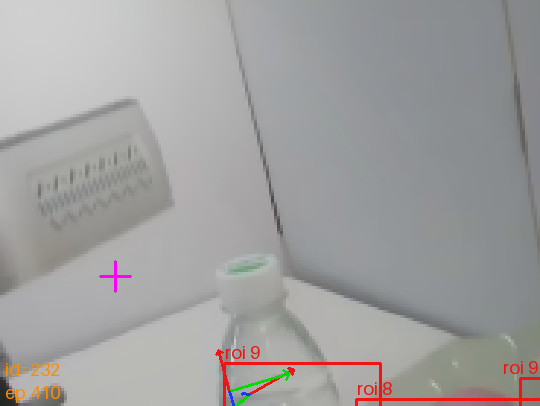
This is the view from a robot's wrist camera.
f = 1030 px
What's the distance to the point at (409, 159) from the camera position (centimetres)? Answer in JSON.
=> {"answer_cm": 79.3}
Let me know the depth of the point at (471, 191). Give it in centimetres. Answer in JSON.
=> {"answer_cm": 73.6}
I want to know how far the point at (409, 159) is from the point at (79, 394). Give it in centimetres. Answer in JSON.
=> {"answer_cm": 33.2}
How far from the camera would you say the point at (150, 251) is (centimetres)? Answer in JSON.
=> {"answer_cm": 98.6}
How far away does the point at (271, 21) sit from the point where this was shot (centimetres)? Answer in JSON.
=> {"answer_cm": 91.9}
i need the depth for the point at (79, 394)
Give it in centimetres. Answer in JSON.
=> {"answer_cm": 85.1}
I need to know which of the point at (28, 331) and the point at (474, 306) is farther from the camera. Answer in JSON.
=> {"answer": "point at (28, 331)"}
